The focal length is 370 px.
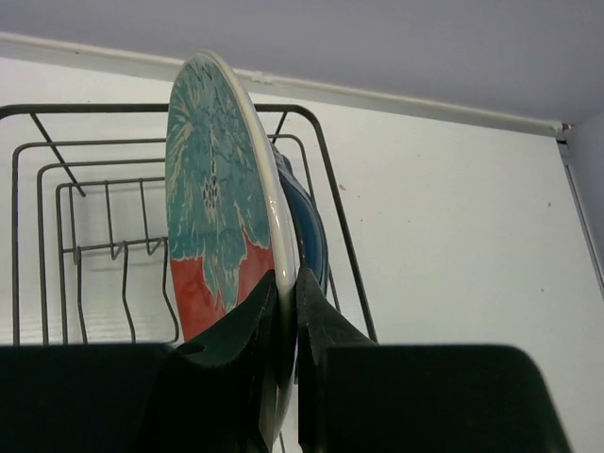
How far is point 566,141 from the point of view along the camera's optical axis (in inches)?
25.48

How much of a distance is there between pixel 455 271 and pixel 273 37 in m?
0.356

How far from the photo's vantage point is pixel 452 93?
1.797 feet

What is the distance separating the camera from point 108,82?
0.404 m

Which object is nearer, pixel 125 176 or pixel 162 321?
pixel 162 321

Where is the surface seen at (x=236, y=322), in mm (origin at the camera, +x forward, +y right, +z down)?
(92, -17, 23)

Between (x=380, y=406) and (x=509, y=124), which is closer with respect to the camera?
(x=380, y=406)

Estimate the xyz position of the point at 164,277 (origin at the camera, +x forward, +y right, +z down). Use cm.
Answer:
(35.6, -13.3, 4.7)

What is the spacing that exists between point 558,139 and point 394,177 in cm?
36.7

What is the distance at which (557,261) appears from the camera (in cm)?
52.4

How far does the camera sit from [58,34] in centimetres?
40.4

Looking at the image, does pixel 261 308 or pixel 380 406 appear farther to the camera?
pixel 261 308

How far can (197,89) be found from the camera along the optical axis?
0.689ft

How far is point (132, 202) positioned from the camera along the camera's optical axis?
370 mm

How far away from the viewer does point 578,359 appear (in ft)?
1.579

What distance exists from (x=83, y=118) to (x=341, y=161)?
0.287 metres

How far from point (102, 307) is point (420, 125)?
1.478 feet
